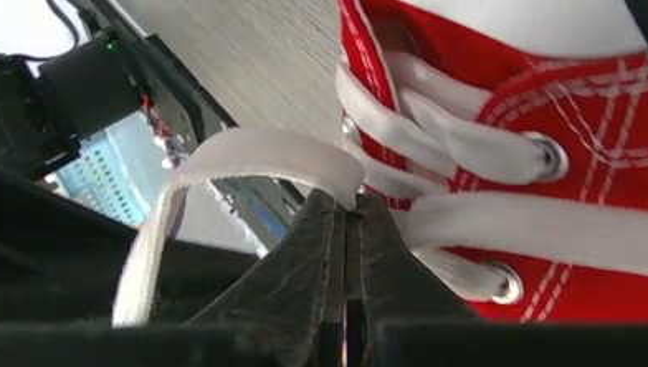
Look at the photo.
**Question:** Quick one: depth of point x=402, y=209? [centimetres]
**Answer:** 14.1

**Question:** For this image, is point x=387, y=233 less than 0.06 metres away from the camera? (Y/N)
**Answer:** N

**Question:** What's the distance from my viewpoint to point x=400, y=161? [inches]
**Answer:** 5.6

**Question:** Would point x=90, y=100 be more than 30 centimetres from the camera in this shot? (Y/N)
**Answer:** Y

